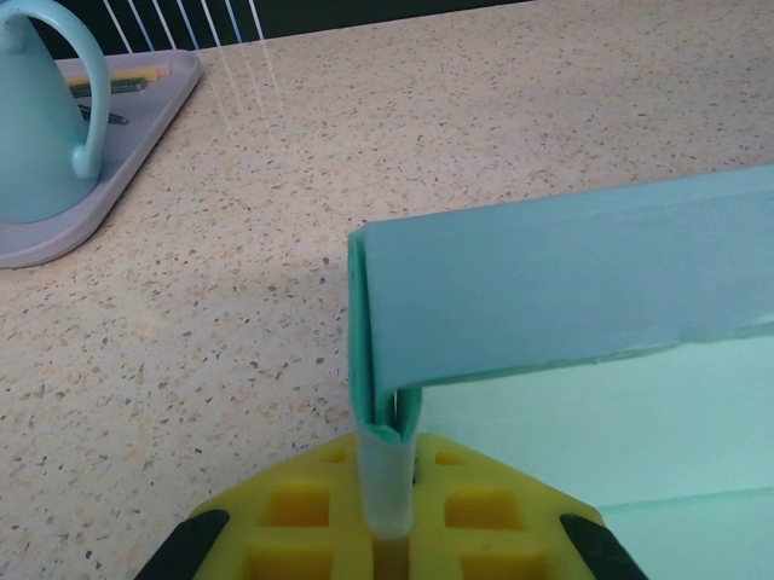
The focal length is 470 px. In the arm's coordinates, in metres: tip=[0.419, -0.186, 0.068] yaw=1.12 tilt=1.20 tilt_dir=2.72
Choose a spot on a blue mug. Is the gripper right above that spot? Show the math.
Blue mug: pixel (50, 154)
Going straight down, the gripper lands at: (393, 462)
Offset right in the image ≈ -0.174 m
Offset up in the image ≈ 0.167 m
Image right, in the arm's axes = (cos(yaw), sin(yaw)) = (cos(1.12), sin(1.12)) = (0.436, 0.900)
Image up, in the arm's axes = (-sin(yaw), cos(yaw)) = (-0.900, 0.436)
Move = offset right · image right + offset up · image up = -0.174 · (0.436, 0.900) + 0.167 · (-0.900, 0.436) = (-0.226, -0.084) m
New position = tip + move = (0.419, -0.186) + (-0.226, -0.084) = (0.193, -0.270) m
Distance to move = √((-0.226)² + (-0.084)²) = 0.241 m
Lined up (within 0.02 m)? 0.241 ≥ 0.02, so no
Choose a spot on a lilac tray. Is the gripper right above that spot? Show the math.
Lilac tray: pixel (28, 244)
Going straight down, the gripper lands at: (393, 462)
Offset right in the image ≈ -0.194 m
Offset up in the image ≈ 0.138 m
Image right, in the arm's axes = (cos(yaw), sin(yaw)) = (cos(1.12), sin(1.12)) = (0.436, 0.900)
Image up, in the arm's axes = (-sin(yaw), cos(yaw)) = (-0.900, 0.436)
Move = offset right · image right + offset up · image up = -0.194 · (0.436, 0.900) + 0.138 · (-0.900, 0.436) = (-0.209, -0.114) m
New position = tip + move = (0.419, -0.186) + (-0.209, -0.114) = (0.210, -0.300) m
Distance to move = √((-0.209)² + (-0.114)²) = 0.238 m
Lined up (within 0.02 m)? 0.238 ≥ 0.02, so no
